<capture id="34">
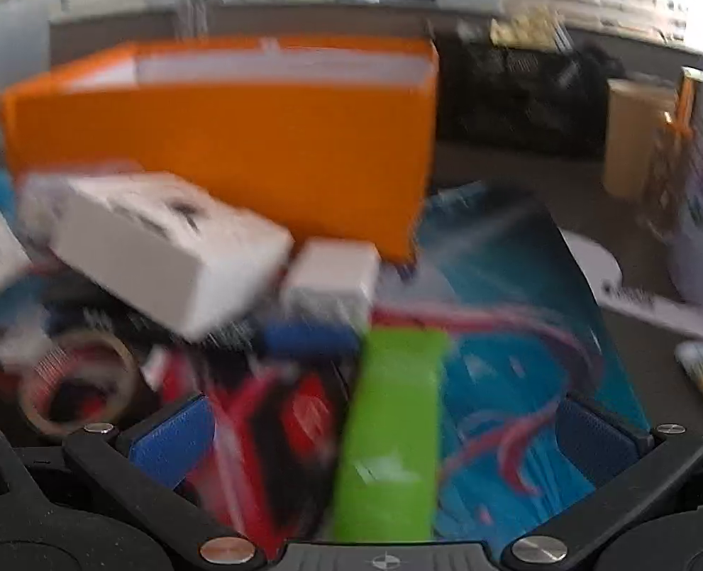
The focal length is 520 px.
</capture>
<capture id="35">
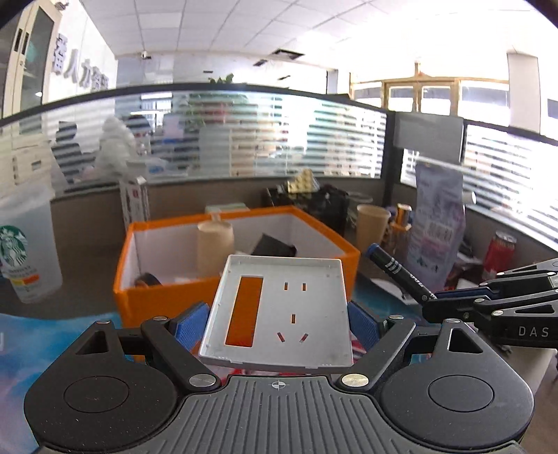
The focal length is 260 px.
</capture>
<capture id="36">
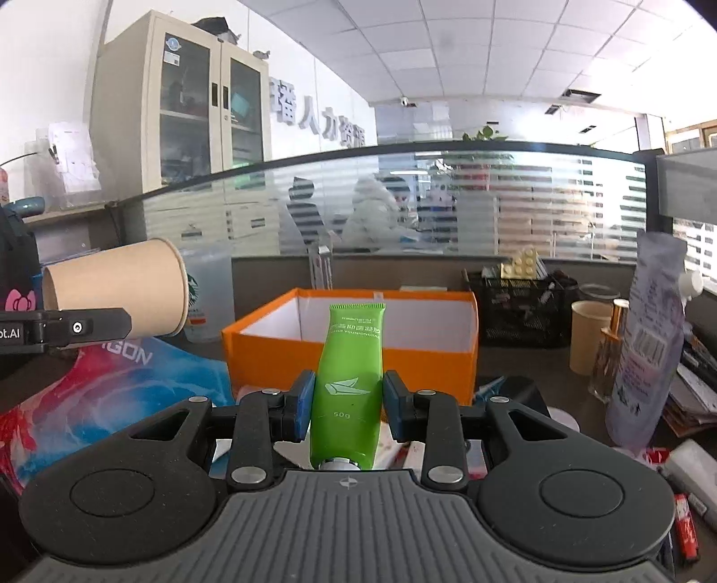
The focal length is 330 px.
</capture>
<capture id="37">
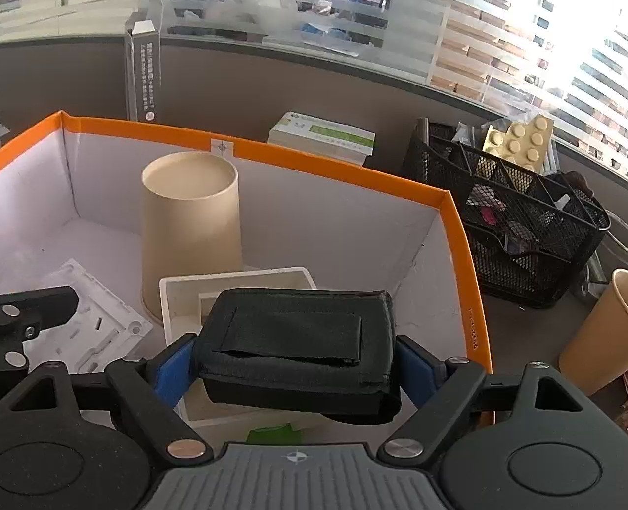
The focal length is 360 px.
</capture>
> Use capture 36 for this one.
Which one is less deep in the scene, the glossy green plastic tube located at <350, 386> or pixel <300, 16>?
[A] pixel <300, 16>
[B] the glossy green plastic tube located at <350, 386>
B
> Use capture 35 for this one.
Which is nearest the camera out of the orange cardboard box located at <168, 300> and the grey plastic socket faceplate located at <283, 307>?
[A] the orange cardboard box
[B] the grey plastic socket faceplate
B
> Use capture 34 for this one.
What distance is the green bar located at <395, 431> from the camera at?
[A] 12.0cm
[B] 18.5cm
B
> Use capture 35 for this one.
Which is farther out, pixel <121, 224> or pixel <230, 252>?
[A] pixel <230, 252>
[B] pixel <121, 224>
B
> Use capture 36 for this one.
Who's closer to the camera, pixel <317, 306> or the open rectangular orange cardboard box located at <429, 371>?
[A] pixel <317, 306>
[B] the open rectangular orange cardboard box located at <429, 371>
B
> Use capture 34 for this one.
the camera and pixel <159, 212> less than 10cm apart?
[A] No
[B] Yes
A
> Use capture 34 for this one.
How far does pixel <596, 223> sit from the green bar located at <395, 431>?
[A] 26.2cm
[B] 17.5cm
A
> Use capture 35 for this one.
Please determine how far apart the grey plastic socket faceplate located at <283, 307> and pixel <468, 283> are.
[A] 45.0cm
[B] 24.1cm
A
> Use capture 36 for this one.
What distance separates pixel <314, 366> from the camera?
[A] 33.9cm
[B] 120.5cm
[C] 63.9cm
A
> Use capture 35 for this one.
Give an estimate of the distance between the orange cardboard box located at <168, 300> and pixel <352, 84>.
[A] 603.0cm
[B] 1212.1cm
A
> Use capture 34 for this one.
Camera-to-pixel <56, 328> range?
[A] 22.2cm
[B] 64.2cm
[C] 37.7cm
A
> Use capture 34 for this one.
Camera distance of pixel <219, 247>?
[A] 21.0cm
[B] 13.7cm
A
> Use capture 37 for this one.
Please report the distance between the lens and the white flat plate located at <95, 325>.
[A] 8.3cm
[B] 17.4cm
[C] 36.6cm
B
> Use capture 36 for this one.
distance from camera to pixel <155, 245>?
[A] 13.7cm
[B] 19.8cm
B
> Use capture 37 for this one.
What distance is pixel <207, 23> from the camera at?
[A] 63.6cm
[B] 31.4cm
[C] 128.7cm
B
